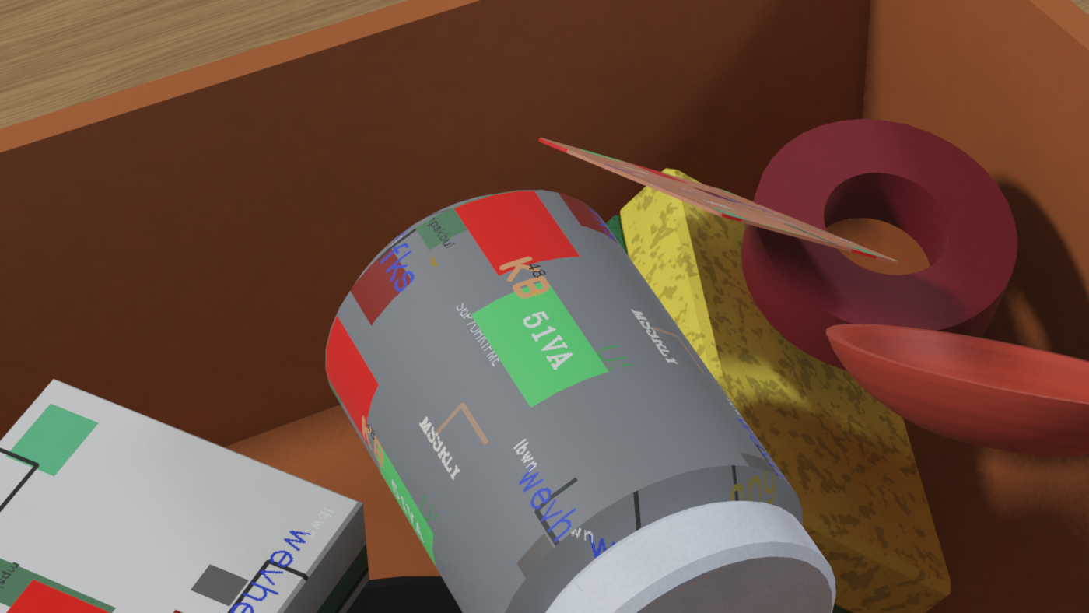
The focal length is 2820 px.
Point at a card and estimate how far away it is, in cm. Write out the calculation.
Position in the image: (719, 201)
Endpoints: (566, 144), (857, 254)
Span in pixels = √((857 − 566)² + (254 − 144)²) = 311 px
True span ≈ 7.3 cm
Distance from the camera = focal length × true span / span in pixels = 2820 × 7.3 / 311 = 66.2 cm
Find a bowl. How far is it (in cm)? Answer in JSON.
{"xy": [968, 399], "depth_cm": 61.0}
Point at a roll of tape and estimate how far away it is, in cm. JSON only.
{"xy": [894, 193], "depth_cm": 71.9}
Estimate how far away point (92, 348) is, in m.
0.716
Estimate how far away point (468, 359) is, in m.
0.567
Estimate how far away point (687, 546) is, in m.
0.533
